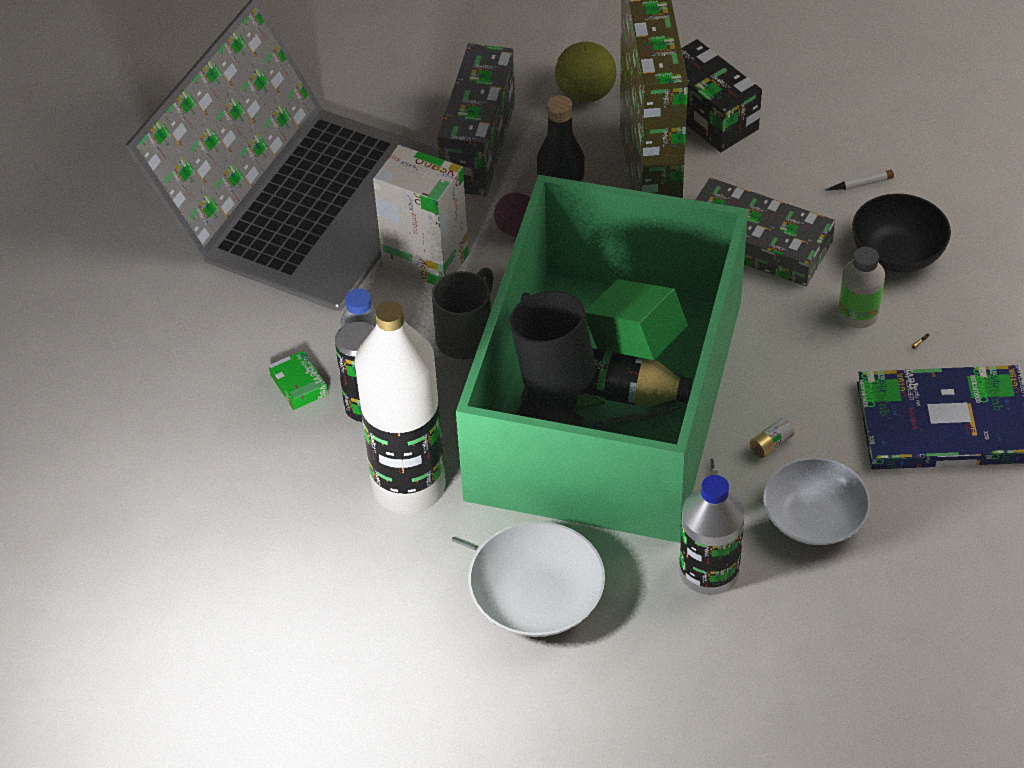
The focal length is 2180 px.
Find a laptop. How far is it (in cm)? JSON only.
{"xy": [267, 168], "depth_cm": 290.1}
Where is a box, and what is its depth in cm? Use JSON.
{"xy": [635, 319], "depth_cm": 251.0}
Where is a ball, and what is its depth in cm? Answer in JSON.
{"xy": [511, 212], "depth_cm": 279.4}
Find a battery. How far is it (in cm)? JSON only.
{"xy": [771, 437], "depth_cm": 258.4}
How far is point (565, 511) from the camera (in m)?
2.532
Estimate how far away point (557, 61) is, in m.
2.964
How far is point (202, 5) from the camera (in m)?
3.143
